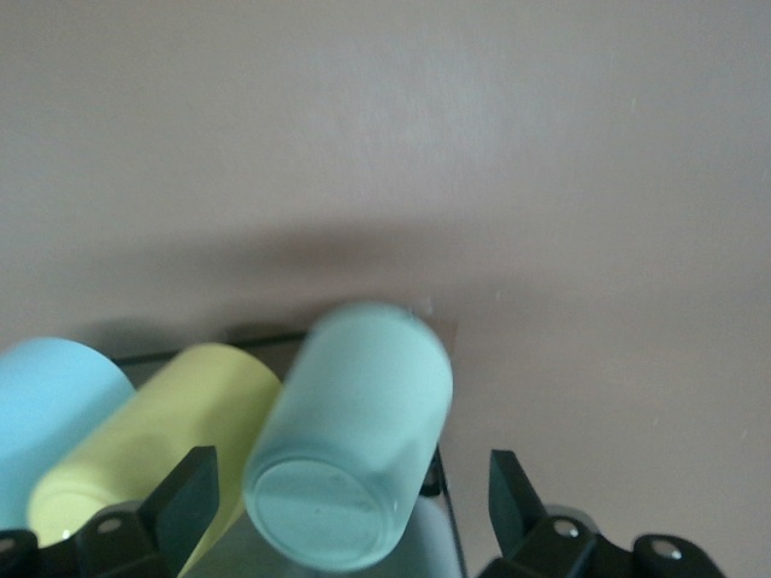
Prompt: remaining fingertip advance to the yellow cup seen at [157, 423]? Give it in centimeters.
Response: 1.1cm.

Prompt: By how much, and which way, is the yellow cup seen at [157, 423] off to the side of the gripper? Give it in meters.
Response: 0.076m left.

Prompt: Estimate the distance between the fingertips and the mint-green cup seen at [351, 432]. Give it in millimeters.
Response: 12mm.

